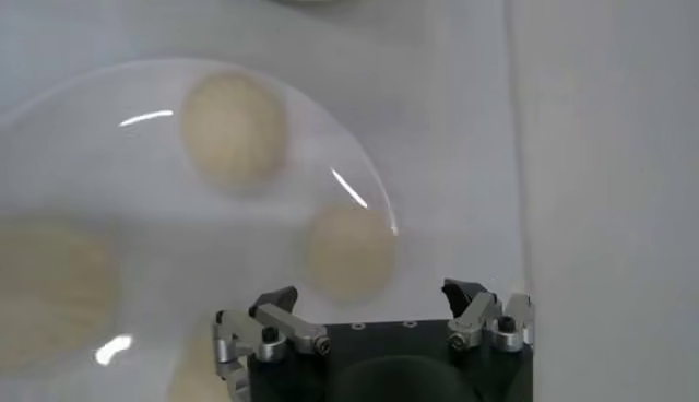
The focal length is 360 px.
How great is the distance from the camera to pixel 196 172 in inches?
11.03

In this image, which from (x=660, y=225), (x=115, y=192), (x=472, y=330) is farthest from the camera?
(x=660, y=225)

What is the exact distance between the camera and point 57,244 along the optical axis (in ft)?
0.759

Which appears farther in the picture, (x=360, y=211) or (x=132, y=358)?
(x=360, y=211)

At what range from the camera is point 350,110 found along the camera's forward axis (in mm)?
360

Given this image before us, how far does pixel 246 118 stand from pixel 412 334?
22.0 centimetres

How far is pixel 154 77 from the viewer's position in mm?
261

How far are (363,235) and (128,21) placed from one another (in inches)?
10.15

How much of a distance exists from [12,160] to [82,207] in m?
0.045

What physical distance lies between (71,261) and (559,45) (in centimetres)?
61.2

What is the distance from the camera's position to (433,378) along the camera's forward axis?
0.125m

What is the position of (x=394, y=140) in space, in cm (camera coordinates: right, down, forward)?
(4.3, -6.8, 37.8)

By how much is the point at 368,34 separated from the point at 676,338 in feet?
1.837

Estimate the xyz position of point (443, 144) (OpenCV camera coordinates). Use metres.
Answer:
(0.101, -0.068, 0.406)

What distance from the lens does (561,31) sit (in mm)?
520

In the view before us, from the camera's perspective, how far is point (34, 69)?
250mm

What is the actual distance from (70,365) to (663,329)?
642 mm

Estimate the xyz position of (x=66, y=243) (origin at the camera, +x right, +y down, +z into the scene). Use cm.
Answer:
(-18.7, 2.5, 23.4)

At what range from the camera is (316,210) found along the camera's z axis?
0.319 m

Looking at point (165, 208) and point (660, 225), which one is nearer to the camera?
point (165, 208)

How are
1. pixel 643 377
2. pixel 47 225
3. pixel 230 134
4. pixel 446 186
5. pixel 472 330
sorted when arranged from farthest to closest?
1. pixel 643 377
2. pixel 446 186
3. pixel 230 134
4. pixel 47 225
5. pixel 472 330

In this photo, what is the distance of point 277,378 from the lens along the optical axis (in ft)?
0.434

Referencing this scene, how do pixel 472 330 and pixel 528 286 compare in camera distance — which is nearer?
pixel 472 330
